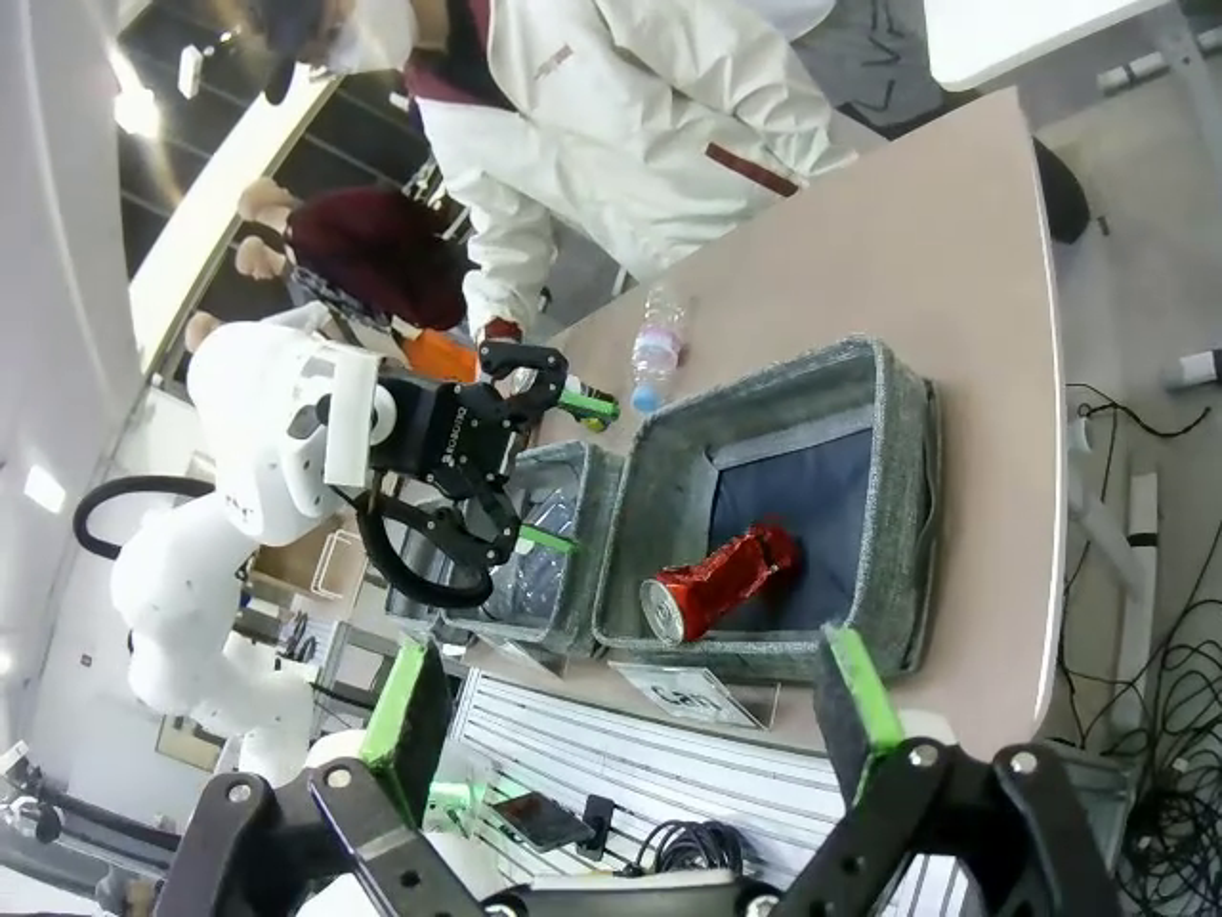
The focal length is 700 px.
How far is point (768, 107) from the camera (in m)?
0.80
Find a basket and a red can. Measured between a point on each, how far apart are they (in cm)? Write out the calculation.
Basket: at (900, 459), depth ≈ 41.8 cm
Red can: at (715, 579), depth ≈ 49.4 cm
Offset in the image plane ≈ 13.9 cm
Depth offset = 49.4 - 41.8 = 7.6 cm
Distance = √(offset in the image plane² + depth offset²) = √(13.9² + 7.6²) = 15.8 cm
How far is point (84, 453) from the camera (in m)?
3.87
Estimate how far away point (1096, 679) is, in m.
0.95
